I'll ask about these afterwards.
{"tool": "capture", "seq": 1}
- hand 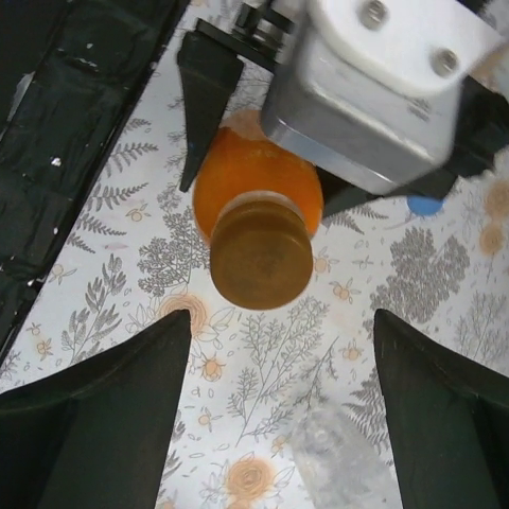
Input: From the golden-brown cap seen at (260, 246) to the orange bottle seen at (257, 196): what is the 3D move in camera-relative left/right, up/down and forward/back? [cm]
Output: Left by 0.2cm, up by 2.0cm, forward by 1.7cm
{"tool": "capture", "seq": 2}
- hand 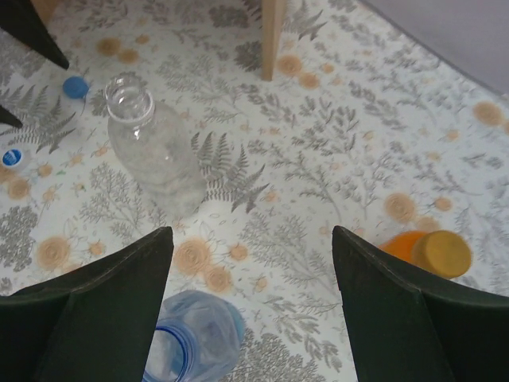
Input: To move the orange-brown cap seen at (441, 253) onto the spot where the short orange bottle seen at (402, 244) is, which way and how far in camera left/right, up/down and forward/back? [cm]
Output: Left by 1.3cm, up by 0.0cm, forward by 4.3cm
